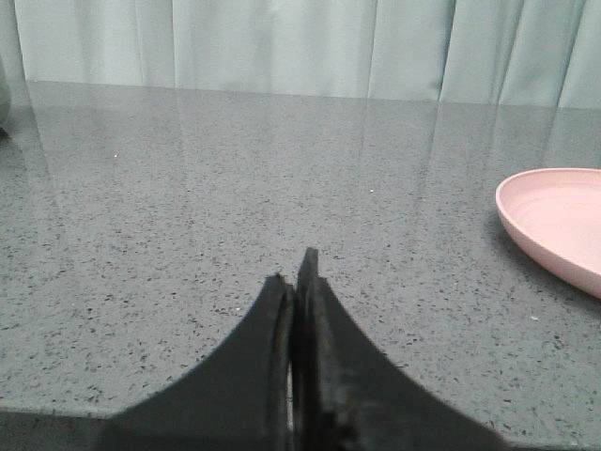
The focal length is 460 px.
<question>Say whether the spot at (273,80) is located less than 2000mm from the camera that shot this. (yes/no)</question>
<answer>yes</answer>
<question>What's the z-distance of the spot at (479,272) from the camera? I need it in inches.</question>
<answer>That's 11.3in.</answer>
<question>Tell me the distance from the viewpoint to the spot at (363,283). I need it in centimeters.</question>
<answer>That's 27.2cm.</answer>
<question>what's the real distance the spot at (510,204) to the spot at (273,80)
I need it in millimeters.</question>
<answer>It comes to 499mm.</answer>
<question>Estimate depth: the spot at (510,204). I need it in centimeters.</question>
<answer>35.1cm.</answer>
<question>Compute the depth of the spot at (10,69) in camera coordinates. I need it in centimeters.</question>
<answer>The spot at (10,69) sits about 77.6cm away.</answer>
